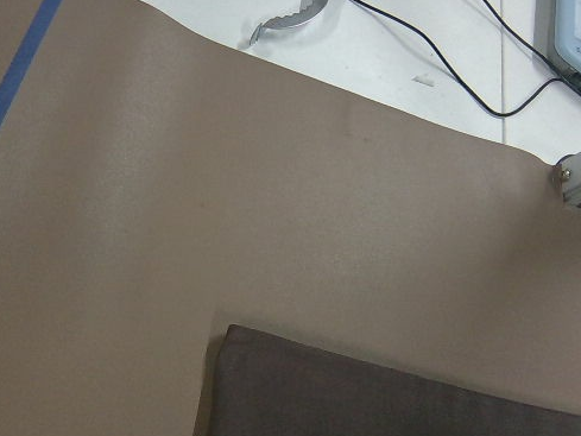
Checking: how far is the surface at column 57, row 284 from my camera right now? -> Depth: 27.0 centimetres.
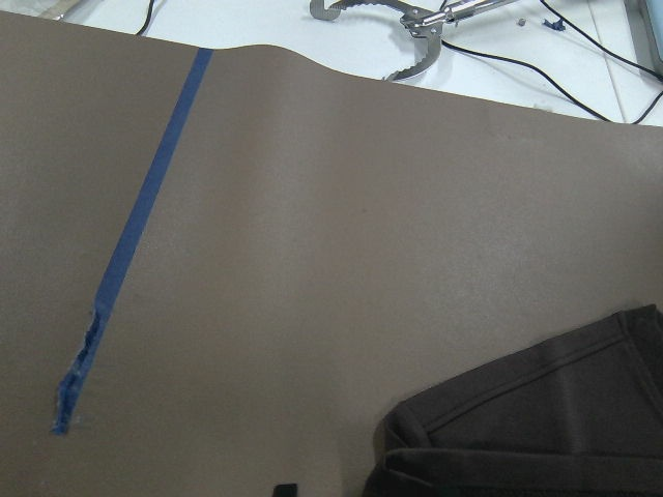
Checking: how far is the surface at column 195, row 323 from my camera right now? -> Depth: 23.4 centimetres.
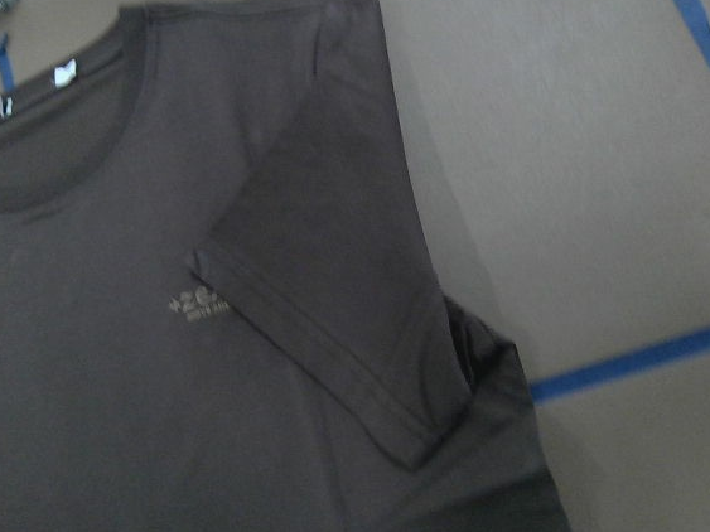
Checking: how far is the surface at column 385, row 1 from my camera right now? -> Depth: 33.2 centimetres.
